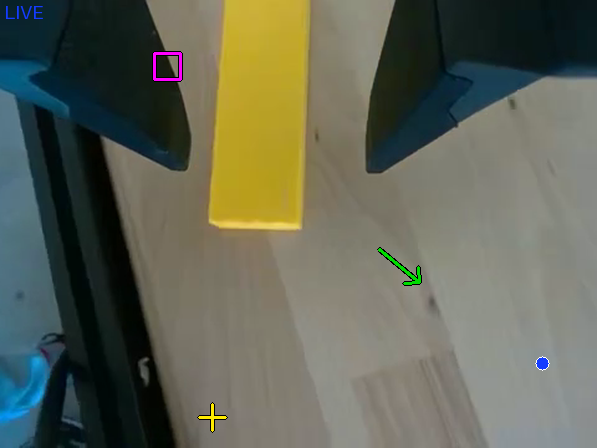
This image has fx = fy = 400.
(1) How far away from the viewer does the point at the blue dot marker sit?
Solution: 13.2cm
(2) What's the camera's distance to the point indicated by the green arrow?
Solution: 14.0cm
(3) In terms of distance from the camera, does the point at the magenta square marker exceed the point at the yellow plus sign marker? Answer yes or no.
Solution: No
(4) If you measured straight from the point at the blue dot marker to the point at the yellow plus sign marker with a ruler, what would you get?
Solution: 11.5cm
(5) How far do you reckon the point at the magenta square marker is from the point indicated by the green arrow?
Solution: 10.4cm
